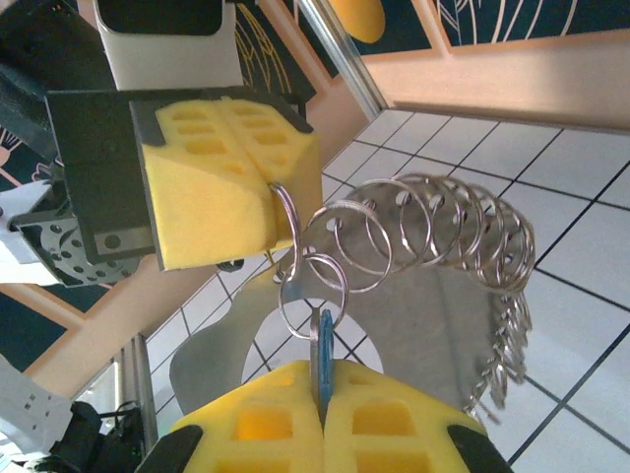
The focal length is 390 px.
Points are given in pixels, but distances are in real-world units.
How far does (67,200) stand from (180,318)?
54.8cm

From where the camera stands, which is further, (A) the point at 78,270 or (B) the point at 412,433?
(A) the point at 78,270

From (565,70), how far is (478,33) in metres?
0.127

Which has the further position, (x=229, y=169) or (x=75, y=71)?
(x=75, y=71)

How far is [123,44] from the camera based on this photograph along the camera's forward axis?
13.7 centimetres

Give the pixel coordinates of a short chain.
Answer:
(502, 345)

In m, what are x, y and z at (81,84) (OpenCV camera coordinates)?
(-0.115, -0.077, 0.190)

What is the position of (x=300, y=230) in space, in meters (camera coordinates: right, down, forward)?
(-0.003, -0.003, 0.097)

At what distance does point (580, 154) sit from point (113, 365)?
0.881 meters

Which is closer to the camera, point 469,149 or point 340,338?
point 340,338

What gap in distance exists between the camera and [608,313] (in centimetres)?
33.7

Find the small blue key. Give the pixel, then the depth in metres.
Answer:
(324, 347), 0.080 metres

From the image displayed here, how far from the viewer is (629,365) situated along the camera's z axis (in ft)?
1.004

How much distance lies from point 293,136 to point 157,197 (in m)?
0.044

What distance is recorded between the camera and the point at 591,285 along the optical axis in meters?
0.361

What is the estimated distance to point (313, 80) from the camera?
81.6cm

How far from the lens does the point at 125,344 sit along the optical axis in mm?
829

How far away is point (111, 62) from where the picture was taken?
0.458 ft

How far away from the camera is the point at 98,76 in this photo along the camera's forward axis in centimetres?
19.5

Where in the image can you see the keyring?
(433,227)
